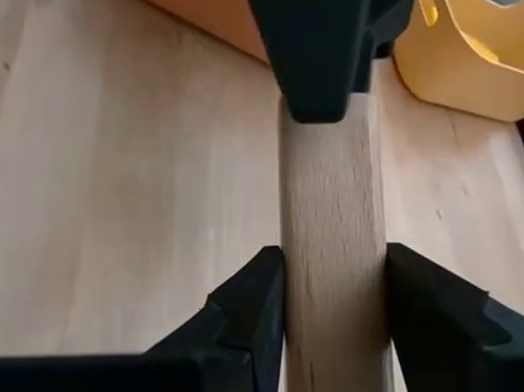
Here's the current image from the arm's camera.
I'm the arm. In my wrist camera, how far is the tan block at (333, 225) above or below where I'm pointing? Measure in millimetres. A rough figure will do.
Up: 14 mm
